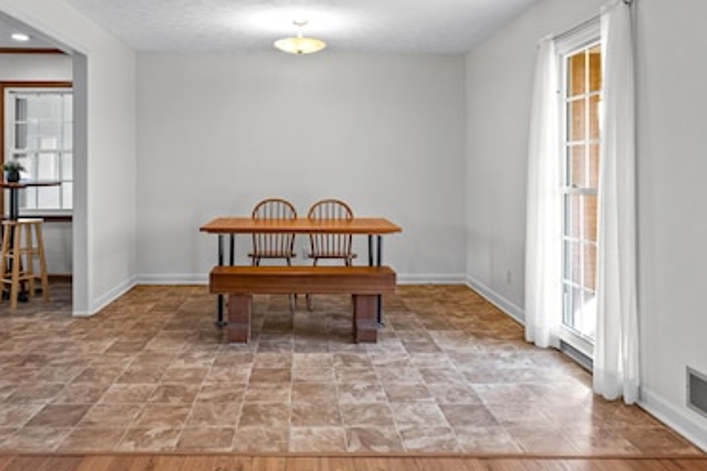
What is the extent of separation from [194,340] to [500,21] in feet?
11.8

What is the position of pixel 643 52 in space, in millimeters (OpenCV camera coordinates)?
(1502, -969, 3072)

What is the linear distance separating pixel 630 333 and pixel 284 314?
275 cm

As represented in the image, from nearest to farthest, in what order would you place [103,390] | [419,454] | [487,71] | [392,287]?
[419,454], [103,390], [392,287], [487,71]

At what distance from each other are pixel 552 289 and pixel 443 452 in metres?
2.00

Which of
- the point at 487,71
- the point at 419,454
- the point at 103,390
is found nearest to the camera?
the point at 419,454

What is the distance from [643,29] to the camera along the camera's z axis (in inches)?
120

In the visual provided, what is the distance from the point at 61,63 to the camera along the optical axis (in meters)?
5.97

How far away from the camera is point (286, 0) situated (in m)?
4.07

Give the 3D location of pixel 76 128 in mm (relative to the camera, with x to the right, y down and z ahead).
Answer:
(-2349, -913, 4661)

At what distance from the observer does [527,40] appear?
4.58 m

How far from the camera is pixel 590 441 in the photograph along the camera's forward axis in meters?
2.82

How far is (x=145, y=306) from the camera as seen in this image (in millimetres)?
5147

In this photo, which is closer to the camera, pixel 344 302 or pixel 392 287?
pixel 392 287

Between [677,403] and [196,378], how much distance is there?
2494 mm

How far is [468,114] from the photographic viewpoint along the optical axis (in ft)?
20.3

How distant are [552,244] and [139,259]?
413 centimetres

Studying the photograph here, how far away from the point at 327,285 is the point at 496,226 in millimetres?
1986

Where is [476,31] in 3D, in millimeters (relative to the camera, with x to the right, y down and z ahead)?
(1096, -1860, 5173)

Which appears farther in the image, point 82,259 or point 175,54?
point 175,54

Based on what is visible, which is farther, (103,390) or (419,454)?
(103,390)

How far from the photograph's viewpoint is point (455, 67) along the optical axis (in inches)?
246

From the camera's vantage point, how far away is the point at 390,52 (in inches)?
237
